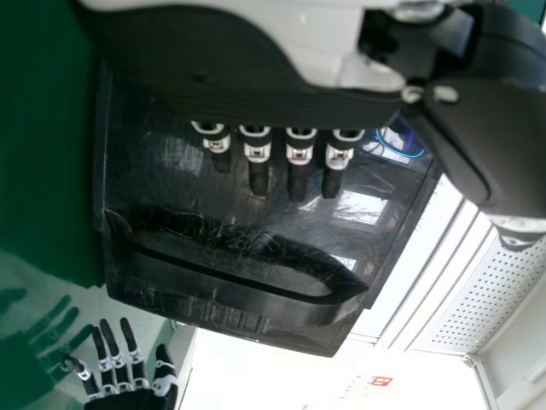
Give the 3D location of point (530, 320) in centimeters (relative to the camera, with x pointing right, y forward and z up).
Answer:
(61.3, 63.9, -30.7)

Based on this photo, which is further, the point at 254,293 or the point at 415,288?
the point at 415,288

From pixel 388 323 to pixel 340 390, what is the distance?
0.315 m

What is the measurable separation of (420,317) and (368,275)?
1.760 feet

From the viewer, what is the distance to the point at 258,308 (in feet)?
0.819

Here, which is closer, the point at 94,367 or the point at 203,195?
the point at 203,195

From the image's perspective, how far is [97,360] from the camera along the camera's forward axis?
0.339 meters

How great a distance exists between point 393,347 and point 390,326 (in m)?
0.086

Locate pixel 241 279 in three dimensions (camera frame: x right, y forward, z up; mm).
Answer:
(-28, 244, -63)

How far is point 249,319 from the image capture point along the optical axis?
31.0 centimetres

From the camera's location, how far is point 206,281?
243 millimetres

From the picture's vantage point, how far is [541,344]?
586mm

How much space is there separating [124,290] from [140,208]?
0.377 ft

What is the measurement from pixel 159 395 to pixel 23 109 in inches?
9.88

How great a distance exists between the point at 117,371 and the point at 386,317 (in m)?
0.578

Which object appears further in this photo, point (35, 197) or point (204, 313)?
point (204, 313)

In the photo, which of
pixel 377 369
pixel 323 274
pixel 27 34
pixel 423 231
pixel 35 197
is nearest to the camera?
pixel 27 34

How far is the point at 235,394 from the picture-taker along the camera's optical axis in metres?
0.879

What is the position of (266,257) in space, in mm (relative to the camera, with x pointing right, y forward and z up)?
(-10, 259, -49)

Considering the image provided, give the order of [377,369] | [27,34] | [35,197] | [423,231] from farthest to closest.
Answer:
[377,369] → [423,231] → [35,197] → [27,34]

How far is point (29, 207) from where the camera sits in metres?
0.183

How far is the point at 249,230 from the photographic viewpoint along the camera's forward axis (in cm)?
24.8

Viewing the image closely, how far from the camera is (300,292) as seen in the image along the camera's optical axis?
0.259 meters
